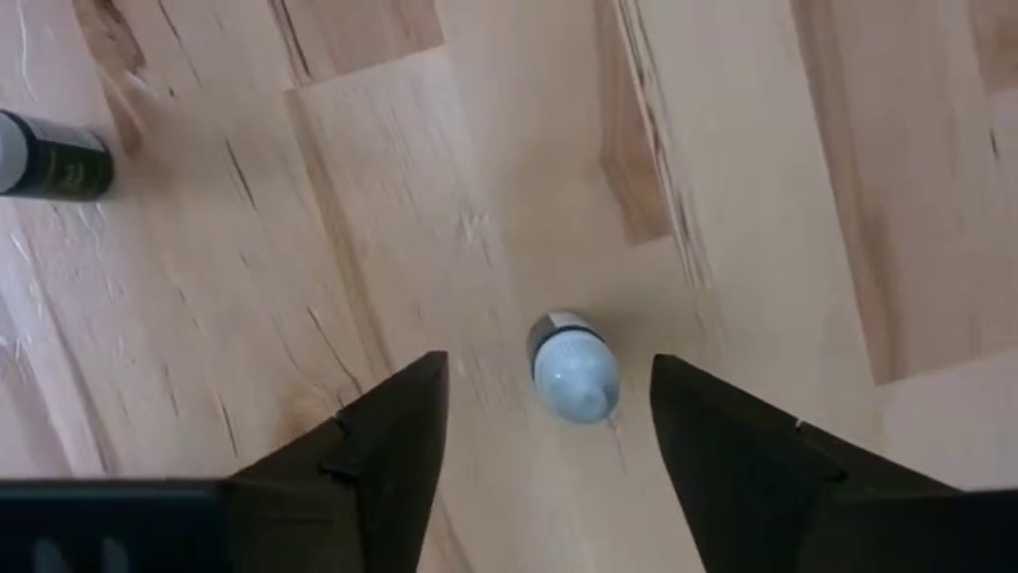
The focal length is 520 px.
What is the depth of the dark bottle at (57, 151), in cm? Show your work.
True size ≈ 1.8 cm
Endpoints: (54, 199), (59, 124)
Apparent size = sqrt((59 - 54)^2 + (199 - 124)^2) = 75 px
Depth = focal length * true size / apparent size = 520 * 1.8 / 75 = 12.5 cm
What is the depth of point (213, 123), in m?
0.133
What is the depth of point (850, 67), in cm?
13.2
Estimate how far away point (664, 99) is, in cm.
13.3
